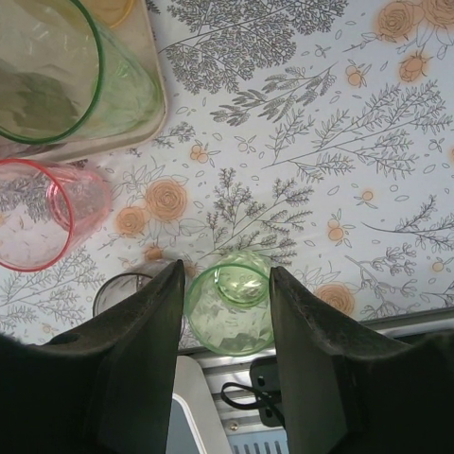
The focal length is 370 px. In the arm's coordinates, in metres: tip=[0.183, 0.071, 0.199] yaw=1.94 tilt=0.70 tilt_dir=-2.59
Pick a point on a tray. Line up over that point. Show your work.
Tray: pixel (135, 32)
Spot straight below the gripper: (261, 208)
Error right in the picture ≈ -0.108 m
Error up in the picture ≈ 0.149 m
Picture right, in the arm's axes = (cos(yaw), sin(yaw)) = (cos(1.94), sin(1.94)) = (-0.361, 0.933)
Picture up, in the arm's axes = (-sin(yaw), cos(yaw)) = (-0.933, -0.361)
Move = error right * picture right + error up * picture up = -0.108 * (-0.361, 0.933) + 0.149 * (-0.933, -0.361) = (-0.100, -0.155) m
Target = tip + move = (0.183, 0.071) + (-0.100, -0.155) = (0.083, -0.084) m
Distance to move = sqrt((-0.100)^2 + (-0.155)^2) = 0.184 m
Lined up already (within 0.02 m)? 0.184 >= 0.02, so no
